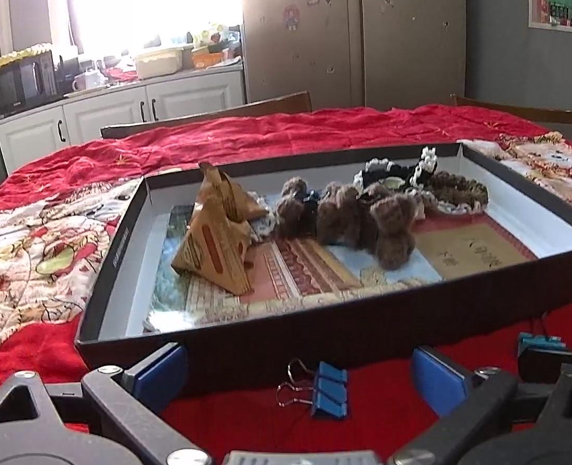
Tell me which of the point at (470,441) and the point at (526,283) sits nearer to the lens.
the point at (470,441)

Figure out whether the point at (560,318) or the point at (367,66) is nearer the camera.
the point at (560,318)

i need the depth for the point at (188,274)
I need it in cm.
25.3 centimeters

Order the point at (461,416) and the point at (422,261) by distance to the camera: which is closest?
the point at (461,416)

